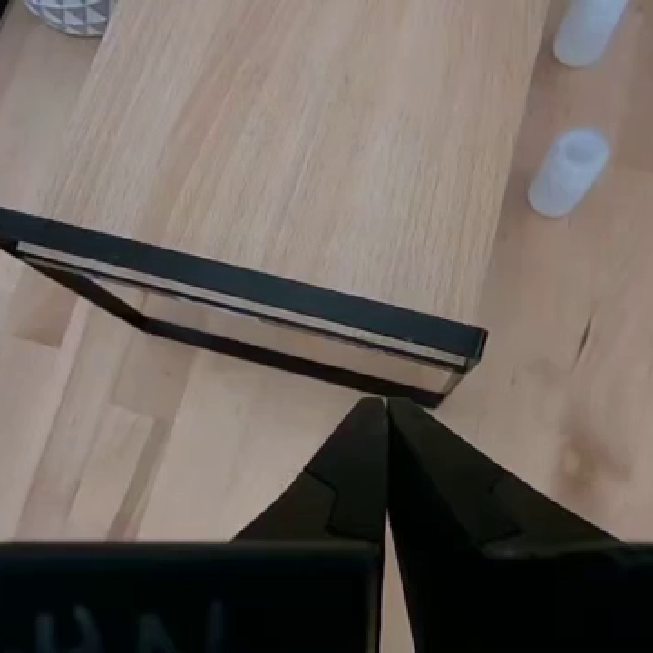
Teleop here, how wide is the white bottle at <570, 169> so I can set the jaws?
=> About 3.1 cm, judging by the image.
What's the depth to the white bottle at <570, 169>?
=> About 33.6 cm from the camera.
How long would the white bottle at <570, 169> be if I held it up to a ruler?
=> Somewhere around 6.3 cm.
